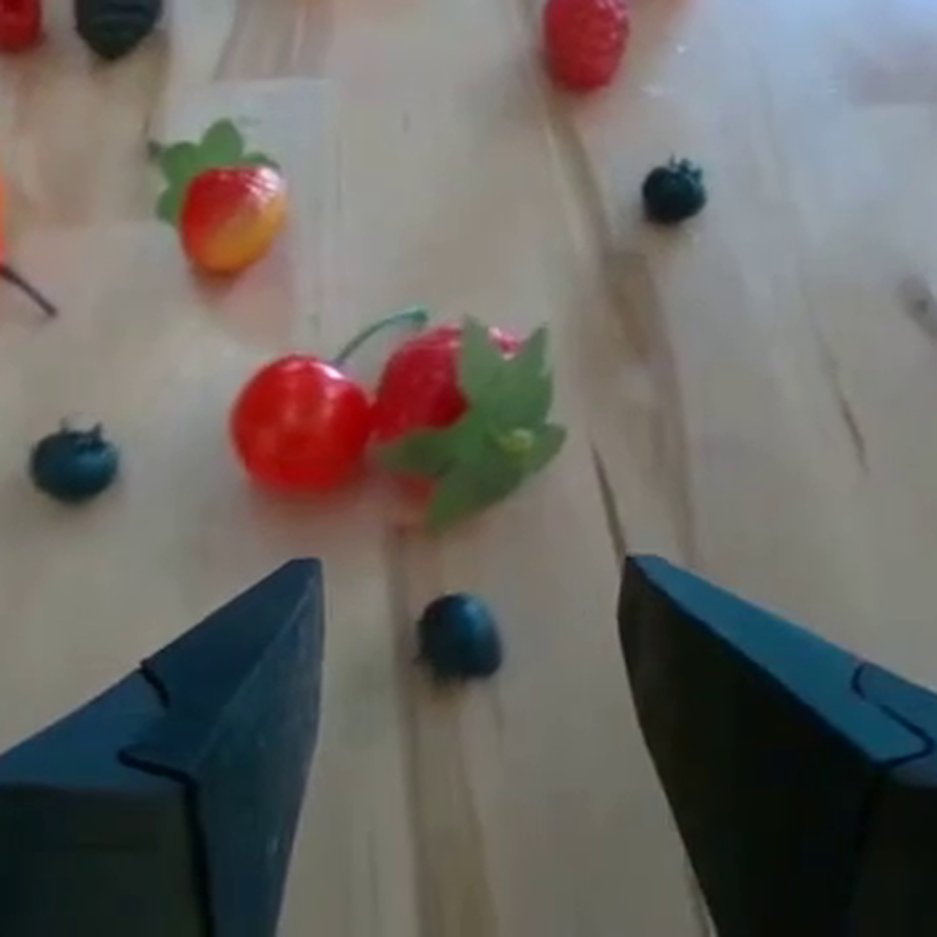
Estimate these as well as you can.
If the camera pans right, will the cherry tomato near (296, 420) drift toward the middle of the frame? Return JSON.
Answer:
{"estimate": "no"}
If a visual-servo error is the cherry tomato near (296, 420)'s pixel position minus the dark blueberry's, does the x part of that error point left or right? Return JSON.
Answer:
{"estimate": "left"}
